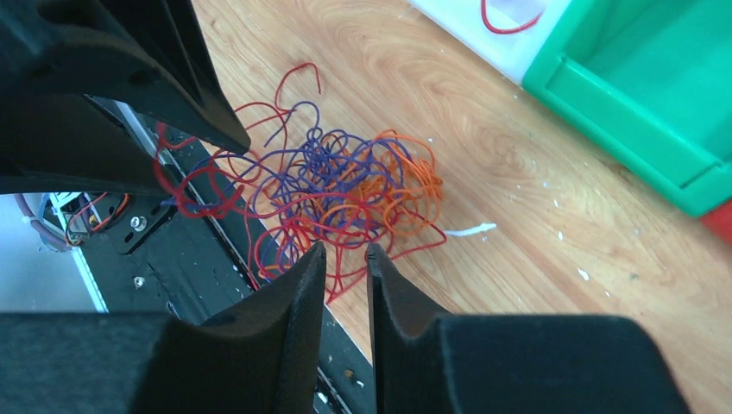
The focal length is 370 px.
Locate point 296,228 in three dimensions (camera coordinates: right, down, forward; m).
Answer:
(-0.050, 0.018, 0.282)

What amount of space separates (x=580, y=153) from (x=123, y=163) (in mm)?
261

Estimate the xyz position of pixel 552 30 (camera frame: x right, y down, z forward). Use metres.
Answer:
(0.107, -0.098, 0.207)

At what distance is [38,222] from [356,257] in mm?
346

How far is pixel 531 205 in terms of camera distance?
0.24 m

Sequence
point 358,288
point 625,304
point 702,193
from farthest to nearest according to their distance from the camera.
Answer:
point 358,288, point 625,304, point 702,193

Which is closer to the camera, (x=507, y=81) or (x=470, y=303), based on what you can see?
(x=470, y=303)

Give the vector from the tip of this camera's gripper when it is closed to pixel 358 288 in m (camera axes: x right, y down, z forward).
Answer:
(0.003, 0.039, 0.113)

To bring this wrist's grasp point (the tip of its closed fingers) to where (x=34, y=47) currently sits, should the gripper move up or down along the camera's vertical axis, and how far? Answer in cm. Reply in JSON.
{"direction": "up", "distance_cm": 5.0}

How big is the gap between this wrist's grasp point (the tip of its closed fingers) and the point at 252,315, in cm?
7.4

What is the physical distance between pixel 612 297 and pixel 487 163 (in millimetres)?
110

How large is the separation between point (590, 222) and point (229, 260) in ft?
0.86

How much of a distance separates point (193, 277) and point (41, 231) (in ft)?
0.65

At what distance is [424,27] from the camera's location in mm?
302

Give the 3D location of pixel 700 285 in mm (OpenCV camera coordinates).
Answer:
(186, 45, 202)

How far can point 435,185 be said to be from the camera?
0.25 meters

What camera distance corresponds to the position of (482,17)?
23.6cm

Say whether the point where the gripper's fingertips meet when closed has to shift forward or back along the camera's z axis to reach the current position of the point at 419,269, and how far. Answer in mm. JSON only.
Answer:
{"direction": "forward", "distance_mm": 103}

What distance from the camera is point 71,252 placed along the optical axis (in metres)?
0.36

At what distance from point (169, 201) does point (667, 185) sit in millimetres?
361

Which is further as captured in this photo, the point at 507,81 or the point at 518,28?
the point at 507,81

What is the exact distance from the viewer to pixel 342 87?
0.31m

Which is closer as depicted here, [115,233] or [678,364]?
[678,364]

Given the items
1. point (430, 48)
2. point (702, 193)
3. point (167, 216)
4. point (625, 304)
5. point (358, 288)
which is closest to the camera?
point (702, 193)

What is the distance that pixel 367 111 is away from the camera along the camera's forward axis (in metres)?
0.30

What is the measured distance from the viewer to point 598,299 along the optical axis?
0.21 m

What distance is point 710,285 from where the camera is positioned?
20.1 cm
